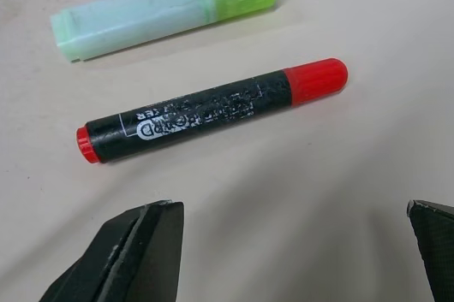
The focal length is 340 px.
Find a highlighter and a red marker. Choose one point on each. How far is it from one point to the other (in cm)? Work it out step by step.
Highlighter: at (160, 13), depth ≈ 15.9 cm
Red marker: at (212, 107), depth ≈ 13.9 cm
Offset across the image ≈ 5.6 cm
Depth offset = 15.9 - 13.9 = 2.0 cm
Total distance = sqrt(offset across the image^2 + depth offset^2) = sqrt(5.6^2 + 2.0^2) = 5.9 cm
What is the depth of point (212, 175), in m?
0.148
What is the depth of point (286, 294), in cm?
12.3
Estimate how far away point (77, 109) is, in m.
0.155
